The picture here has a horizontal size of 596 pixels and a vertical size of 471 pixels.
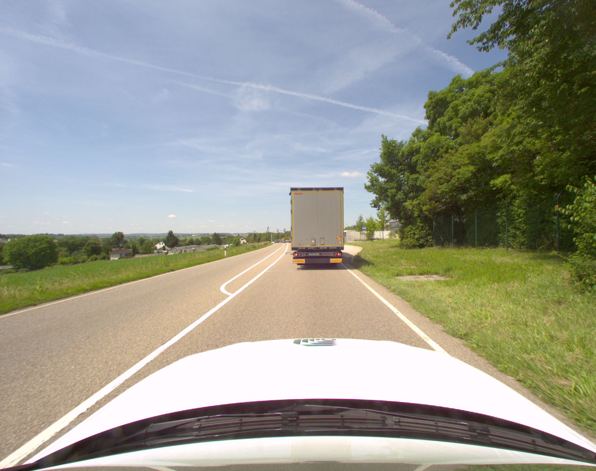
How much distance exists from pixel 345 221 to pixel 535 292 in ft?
24.7

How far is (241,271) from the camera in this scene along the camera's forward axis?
42.4 ft

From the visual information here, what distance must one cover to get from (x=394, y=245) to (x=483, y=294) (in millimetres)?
22560

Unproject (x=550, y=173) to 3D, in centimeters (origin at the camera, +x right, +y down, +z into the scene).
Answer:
(1017, -248, 1013)

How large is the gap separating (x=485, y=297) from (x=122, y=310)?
8114 millimetres

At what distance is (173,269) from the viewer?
15.1 metres

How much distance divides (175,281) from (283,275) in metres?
4.14

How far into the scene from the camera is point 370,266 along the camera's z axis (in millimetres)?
12696

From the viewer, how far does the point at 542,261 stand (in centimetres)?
841

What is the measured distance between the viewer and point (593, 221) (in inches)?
213

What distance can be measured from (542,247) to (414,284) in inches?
366

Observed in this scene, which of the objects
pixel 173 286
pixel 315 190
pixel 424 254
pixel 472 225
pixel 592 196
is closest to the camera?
pixel 592 196

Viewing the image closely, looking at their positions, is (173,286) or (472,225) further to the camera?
(472,225)

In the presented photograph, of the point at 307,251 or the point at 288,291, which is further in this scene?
the point at 307,251

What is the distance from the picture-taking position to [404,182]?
22419 millimetres

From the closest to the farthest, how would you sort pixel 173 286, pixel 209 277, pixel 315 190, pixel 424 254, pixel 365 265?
pixel 173 286, pixel 209 277, pixel 315 190, pixel 365 265, pixel 424 254

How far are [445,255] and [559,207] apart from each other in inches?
351

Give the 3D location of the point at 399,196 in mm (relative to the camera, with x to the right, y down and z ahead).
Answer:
(8328, -3123, 21089)

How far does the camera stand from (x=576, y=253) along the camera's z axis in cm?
594

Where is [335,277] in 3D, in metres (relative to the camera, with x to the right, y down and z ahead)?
(1.46, 1.59, 9.91)

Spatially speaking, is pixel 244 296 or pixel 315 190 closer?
pixel 244 296

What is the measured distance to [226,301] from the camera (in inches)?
258

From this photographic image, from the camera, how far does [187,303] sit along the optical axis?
6513mm
